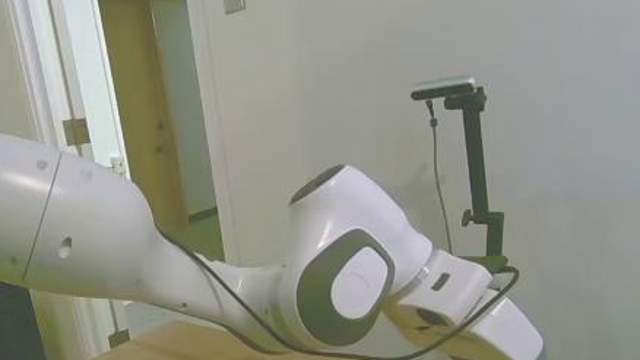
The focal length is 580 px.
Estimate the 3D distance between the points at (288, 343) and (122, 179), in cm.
22.1
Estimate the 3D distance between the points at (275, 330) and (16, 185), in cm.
26.6
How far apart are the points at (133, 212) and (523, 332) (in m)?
0.362
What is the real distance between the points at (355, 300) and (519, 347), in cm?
15.9
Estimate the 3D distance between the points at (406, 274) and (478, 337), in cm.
8.6
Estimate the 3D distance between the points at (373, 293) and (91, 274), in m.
0.242
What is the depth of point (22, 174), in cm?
39.6
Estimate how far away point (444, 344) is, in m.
0.622
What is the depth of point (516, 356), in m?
0.520
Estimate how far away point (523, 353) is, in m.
0.522
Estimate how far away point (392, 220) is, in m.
0.550
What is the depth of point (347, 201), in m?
0.536
